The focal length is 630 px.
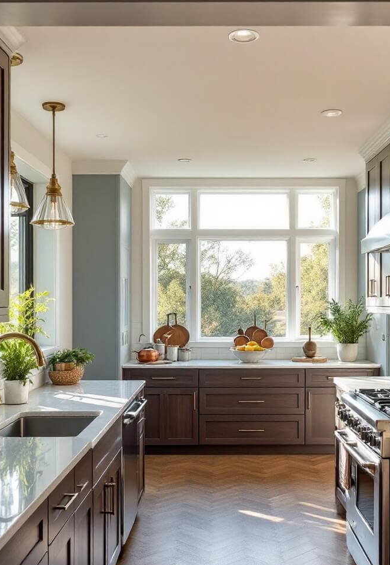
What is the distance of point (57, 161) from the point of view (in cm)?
533

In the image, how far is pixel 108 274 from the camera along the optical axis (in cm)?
570

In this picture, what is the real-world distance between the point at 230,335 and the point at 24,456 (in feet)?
14.8

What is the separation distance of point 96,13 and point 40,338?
369 cm

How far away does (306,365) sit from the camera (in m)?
5.85

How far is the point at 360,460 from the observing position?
3.14 metres

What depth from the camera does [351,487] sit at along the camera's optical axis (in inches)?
139

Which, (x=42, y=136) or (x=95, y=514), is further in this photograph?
(x=42, y=136)

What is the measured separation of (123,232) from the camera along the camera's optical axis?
19.5ft

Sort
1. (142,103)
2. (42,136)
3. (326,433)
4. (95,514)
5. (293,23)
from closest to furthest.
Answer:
1. (293,23)
2. (95,514)
3. (142,103)
4. (42,136)
5. (326,433)

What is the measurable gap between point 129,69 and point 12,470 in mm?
2308

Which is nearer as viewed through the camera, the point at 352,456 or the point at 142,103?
the point at 352,456

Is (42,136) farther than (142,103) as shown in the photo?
Yes

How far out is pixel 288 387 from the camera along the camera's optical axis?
5.83m

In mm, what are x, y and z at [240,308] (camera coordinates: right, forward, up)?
(488, 6633, -274)

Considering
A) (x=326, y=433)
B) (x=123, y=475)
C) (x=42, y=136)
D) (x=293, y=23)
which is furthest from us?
(x=326, y=433)

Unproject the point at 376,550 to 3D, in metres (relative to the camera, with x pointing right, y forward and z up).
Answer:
(0.86, 2.85, -1.27)

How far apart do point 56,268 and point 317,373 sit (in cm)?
259

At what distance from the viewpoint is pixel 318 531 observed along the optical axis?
12.7 ft

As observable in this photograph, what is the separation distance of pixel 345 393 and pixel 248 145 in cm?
231

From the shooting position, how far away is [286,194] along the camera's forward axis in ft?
22.0

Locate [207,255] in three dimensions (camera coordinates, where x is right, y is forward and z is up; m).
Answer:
(0.13, 6.68, 0.28)

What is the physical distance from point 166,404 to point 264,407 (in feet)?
3.01
